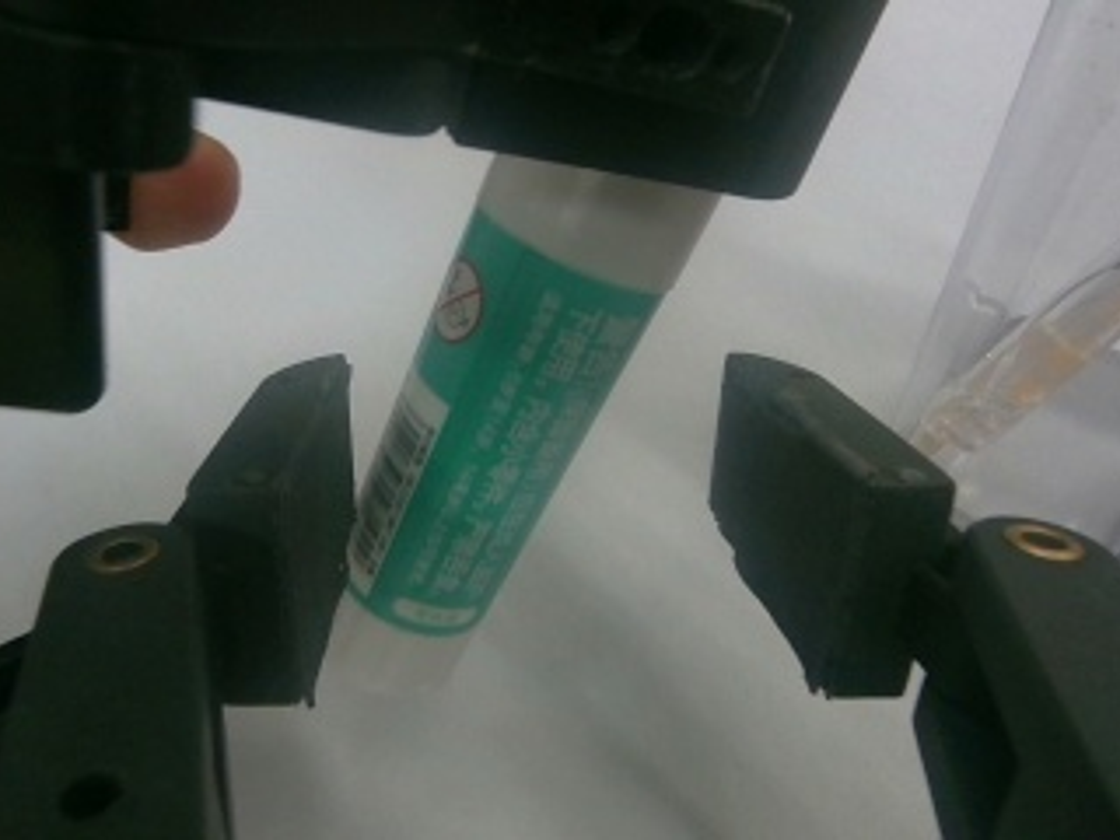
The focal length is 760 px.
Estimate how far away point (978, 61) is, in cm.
23.2
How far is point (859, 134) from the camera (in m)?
0.222
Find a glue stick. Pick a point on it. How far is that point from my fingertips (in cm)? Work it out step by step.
Where the fingertips would meet: at (542, 464), depth ~ 11.2 cm
Glue stick: at (579, 239), depth ~ 7.8 cm
Forward = object depth - fingertip depth = 7.8 - 11.2 = -3.4 cm
Right of the fingertips ~ 0.1 cm
Down from the fingertips ~ -2.5 cm
Total distance = sqrt(forward**2 + right**2 + down**2) = sqrt((-3.4)**2 + 0.1**2 + (-2.5)**2) = 4.2 cm
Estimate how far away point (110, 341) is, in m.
0.229
